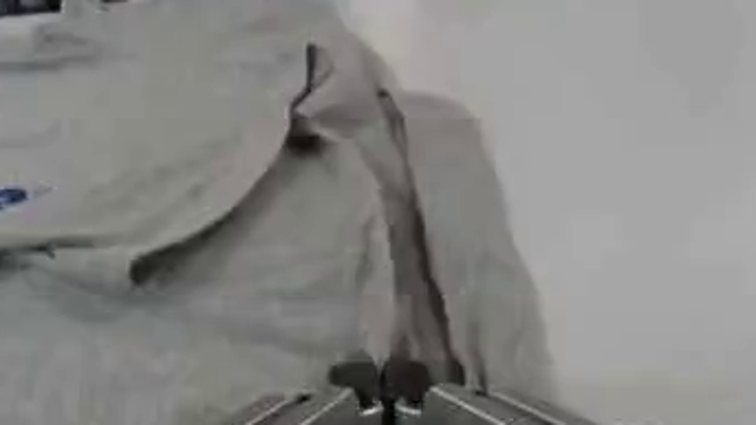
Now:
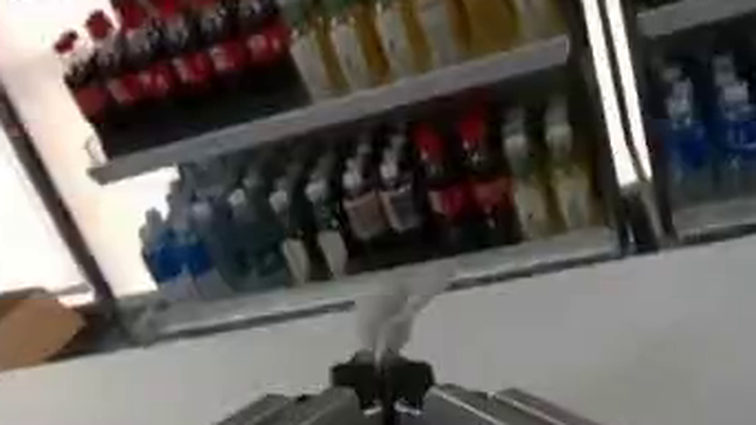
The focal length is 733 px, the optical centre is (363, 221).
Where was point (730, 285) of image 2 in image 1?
[452, 3]
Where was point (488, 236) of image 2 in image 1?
hidden
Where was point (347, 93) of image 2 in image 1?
out of view
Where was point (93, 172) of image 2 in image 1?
out of view
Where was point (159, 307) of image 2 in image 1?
out of view
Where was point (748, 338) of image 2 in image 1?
[460, 27]
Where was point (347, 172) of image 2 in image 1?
out of view
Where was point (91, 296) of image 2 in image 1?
out of view
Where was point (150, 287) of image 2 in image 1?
out of view
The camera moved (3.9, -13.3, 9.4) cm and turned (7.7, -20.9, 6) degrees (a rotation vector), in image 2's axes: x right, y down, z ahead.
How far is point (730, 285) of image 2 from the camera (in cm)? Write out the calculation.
In image 1: (452, 3)
Lens distortion: small
With the camera's turn undone = (452, 3) rotated by (-7.7, 20.9, -6) degrees = (720, 66)
Parallax in y = 66 - 285 = -219 px
Pixels from centre = 66 - 221 = -155 px
Depth = (focal length * move down - pixels from centre * move ahead) / parallax = (733 * (-13.3) - (-155) * 9.4) / (-219) = (-9748.9 - (-1457)) / (-219) = -8291.9 / (-219) = 37.9 cm
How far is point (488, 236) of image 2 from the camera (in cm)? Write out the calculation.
In image 1: hidden, so can't triangulate
Estimated depth ~ 126.8 cm
